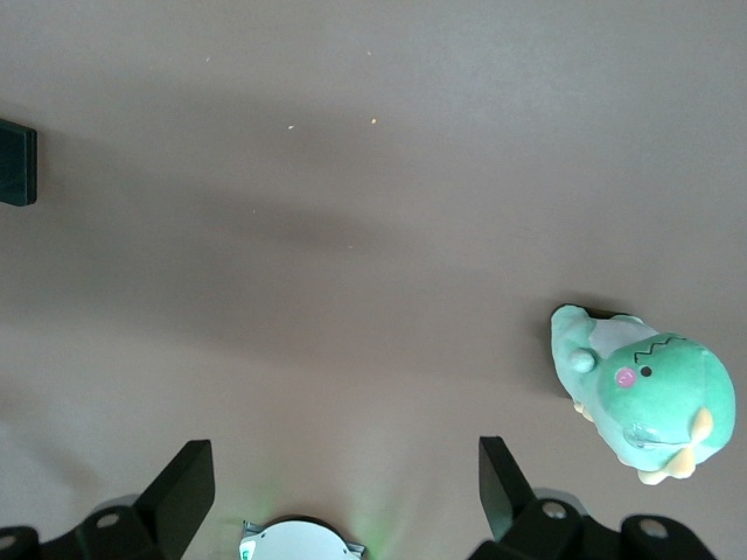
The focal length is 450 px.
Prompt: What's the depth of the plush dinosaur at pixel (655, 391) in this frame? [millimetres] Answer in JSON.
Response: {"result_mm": 363}

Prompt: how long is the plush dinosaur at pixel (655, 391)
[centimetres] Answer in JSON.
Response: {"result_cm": 18.0}

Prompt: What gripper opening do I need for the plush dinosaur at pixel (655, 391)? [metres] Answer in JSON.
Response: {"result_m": 0.114}

